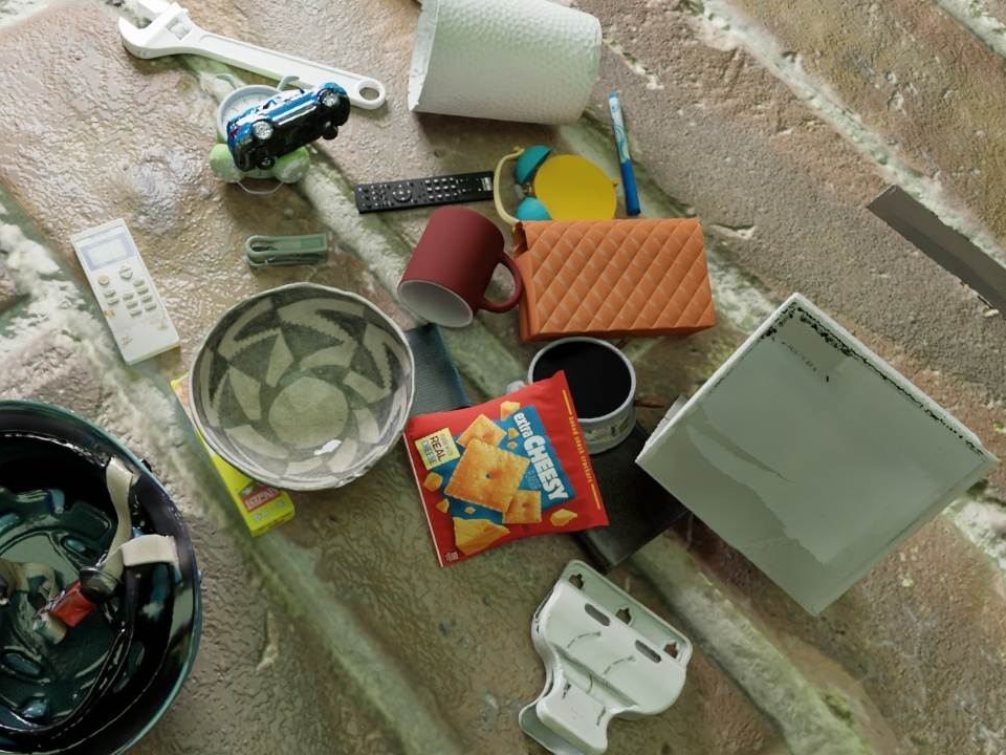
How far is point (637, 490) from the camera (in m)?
0.818
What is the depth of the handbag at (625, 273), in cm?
88.3
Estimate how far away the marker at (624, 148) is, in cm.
97.3
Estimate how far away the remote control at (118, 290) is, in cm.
85.6
